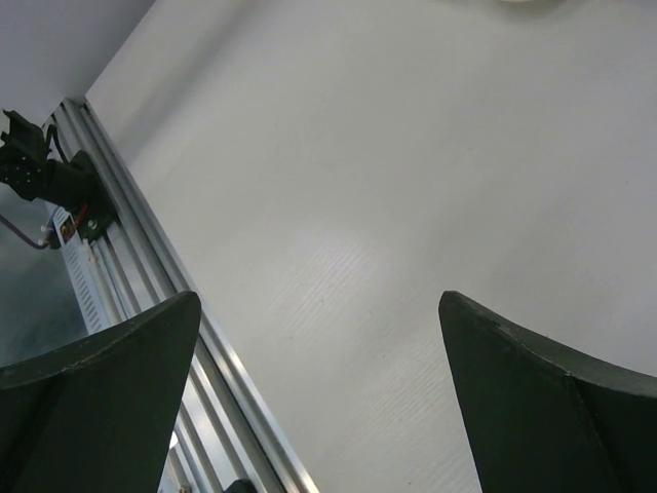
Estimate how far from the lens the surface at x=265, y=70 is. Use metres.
0.511 metres
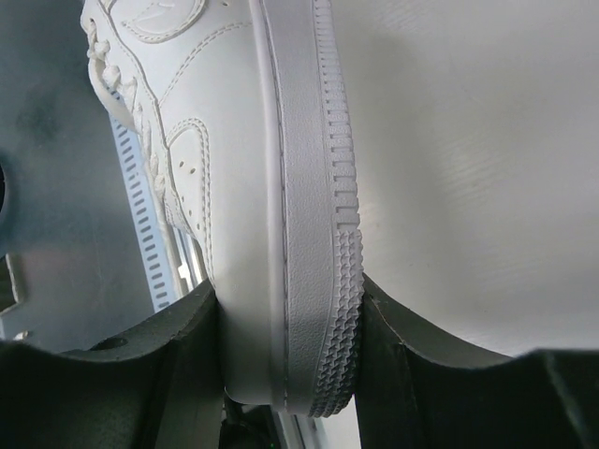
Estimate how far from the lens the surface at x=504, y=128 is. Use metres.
0.252 metres
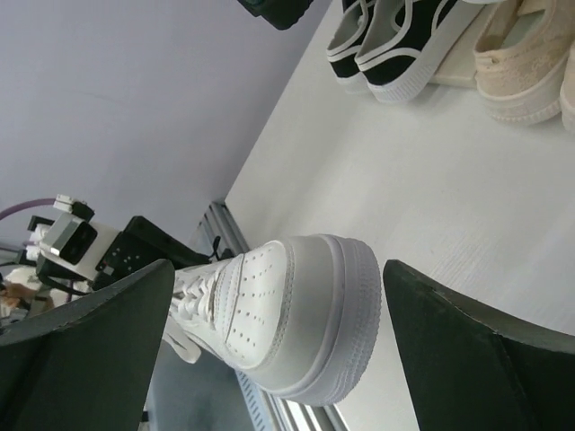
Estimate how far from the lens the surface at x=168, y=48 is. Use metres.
0.748 metres
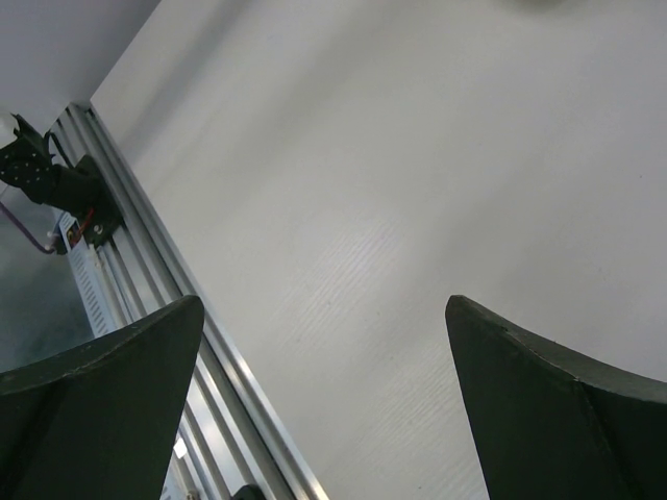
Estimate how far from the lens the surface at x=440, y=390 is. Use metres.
0.297 metres
